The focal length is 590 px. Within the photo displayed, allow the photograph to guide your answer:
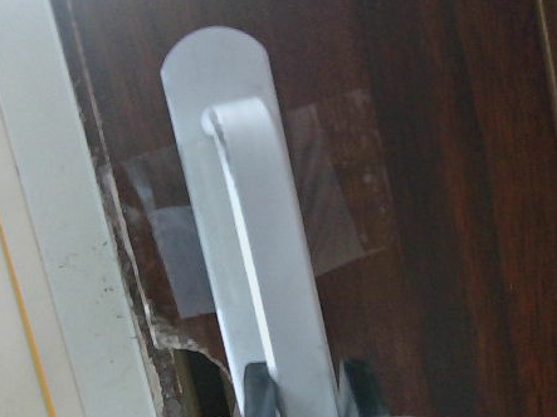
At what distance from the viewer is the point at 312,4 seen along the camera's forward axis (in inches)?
9.28

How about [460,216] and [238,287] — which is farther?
[460,216]

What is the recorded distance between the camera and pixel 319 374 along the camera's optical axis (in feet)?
0.466

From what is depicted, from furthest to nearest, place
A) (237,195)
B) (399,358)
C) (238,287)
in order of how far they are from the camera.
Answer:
(399,358)
(238,287)
(237,195)

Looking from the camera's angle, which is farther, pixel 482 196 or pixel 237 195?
pixel 482 196

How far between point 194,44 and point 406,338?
15.0 centimetres

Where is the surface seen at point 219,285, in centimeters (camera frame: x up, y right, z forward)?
(-2.3, -1.7, 17.0)

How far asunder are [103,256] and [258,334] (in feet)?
0.300

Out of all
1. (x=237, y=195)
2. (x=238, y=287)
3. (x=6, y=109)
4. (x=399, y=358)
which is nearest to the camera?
(x=237, y=195)

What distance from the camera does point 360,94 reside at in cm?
24.0

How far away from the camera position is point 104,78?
223mm

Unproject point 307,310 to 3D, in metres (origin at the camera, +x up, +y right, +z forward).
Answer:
(-0.025, 0.007, 0.141)

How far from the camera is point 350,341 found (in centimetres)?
24.1

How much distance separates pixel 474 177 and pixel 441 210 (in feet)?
0.064

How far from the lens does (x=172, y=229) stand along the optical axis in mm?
222

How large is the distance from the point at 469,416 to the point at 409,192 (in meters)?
0.101

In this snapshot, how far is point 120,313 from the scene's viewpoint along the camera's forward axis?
0.760 feet

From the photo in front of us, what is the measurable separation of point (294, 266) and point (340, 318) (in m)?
0.106

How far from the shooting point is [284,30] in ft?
0.767

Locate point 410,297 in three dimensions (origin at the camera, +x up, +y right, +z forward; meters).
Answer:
(-0.037, 0.055, 0.245)

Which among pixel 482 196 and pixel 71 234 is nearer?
pixel 71 234

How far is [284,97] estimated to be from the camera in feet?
0.769
